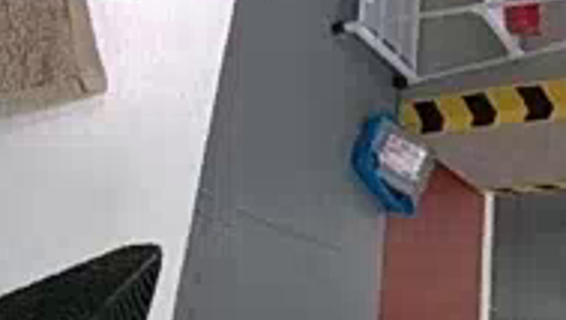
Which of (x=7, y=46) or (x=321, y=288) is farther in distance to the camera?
(x=321, y=288)

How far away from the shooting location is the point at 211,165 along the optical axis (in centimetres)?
152.7

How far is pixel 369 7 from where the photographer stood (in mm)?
2024

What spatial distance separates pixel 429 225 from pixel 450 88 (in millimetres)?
548

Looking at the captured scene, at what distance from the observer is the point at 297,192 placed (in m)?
1.773

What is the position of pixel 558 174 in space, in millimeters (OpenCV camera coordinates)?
(1081, 64, 2424)

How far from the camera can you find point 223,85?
5.187 feet

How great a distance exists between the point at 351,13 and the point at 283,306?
0.945m

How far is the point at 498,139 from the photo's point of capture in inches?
85.74

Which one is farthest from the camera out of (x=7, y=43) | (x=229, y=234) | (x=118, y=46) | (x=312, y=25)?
(x=312, y=25)

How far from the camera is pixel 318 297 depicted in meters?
1.806

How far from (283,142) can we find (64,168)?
4.664ft

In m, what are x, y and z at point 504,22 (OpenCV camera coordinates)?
(0.651, -0.405, 1.816)

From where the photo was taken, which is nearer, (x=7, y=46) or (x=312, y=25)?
(x=7, y=46)

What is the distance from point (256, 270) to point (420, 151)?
0.710m

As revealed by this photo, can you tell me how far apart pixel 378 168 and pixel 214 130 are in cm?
63.1

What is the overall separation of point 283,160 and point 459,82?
73.9 centimetres

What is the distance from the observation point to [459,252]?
2571mm

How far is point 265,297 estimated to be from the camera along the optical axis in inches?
64.15

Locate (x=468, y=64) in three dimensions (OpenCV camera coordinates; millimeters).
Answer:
(618, -318, 2087)

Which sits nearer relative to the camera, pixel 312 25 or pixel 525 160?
pixel 312 25

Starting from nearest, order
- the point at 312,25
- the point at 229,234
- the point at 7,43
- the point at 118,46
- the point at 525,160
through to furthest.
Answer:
the point at 7,43, the point at 118,46, the point at 229,234, the point at 312,25, the point at 525,160

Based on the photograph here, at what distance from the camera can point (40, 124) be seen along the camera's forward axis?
1.026ft
